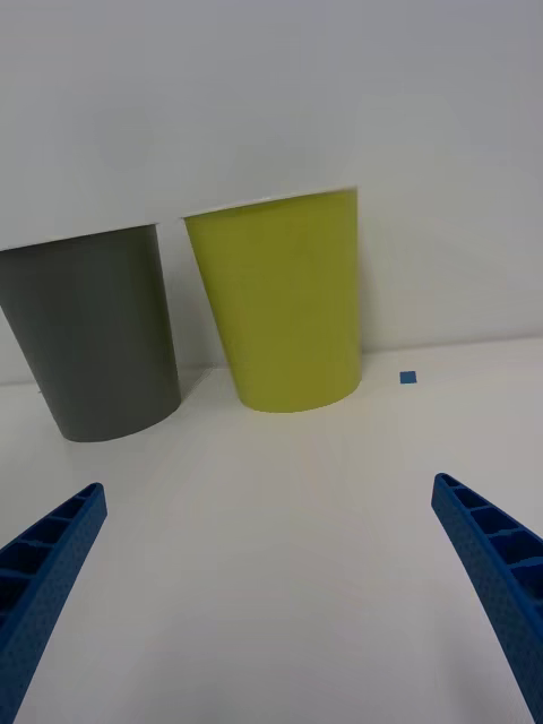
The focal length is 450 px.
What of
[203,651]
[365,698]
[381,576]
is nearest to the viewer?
[365,698]

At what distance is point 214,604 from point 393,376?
1.210 ft

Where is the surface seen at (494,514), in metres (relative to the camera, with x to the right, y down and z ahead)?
(0.066, 0.044, 0.129)

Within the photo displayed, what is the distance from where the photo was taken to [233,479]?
39.9 cm

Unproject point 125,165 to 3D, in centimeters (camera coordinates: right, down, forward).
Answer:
(-20.3, -27.6, 61.7)

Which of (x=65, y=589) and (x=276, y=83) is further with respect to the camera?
(x=276, y=83)

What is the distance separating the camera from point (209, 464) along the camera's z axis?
43.0cm

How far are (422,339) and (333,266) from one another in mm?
248

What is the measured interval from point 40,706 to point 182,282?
53.9 cm

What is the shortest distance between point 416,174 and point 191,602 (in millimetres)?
532

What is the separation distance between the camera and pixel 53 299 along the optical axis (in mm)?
443

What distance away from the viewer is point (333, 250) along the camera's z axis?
0.452 m

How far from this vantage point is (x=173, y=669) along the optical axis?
235 mm

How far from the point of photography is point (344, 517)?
0.326 meters

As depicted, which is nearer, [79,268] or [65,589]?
[65,589]

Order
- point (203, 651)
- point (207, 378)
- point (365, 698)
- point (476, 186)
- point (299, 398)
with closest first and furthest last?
1. point (365, 698)
2. point (203, 651)
3. point (299, 398)
4. point (476, 186)
5. point (207, 378)

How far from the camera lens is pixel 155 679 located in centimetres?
23.1

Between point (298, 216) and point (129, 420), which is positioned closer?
point (298, 216)

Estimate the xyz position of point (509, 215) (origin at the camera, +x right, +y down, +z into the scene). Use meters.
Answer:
(0.303, -0.187, 0.556)

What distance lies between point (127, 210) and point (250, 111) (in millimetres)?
224

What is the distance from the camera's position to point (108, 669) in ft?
0.791

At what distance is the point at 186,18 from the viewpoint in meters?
0.532

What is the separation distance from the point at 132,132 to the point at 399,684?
2.146 ft
